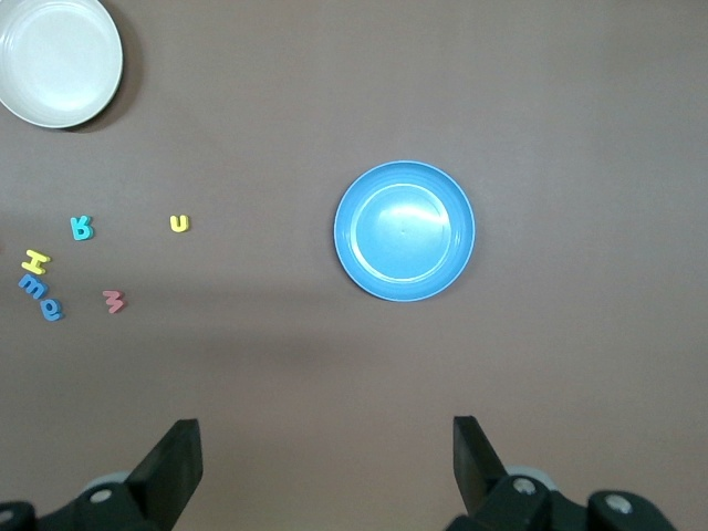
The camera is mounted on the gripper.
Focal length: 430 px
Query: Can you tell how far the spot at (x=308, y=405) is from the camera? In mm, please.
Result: 648 millimetres
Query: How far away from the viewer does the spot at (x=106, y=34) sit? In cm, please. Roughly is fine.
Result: 60 centimetres
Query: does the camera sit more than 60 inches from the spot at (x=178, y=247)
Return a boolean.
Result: false
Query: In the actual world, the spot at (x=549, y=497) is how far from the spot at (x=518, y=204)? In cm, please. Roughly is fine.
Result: 57 centimetres
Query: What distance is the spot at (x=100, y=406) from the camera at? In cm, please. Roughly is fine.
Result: 66 centimetres
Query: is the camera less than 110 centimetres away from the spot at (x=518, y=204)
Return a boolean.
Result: true
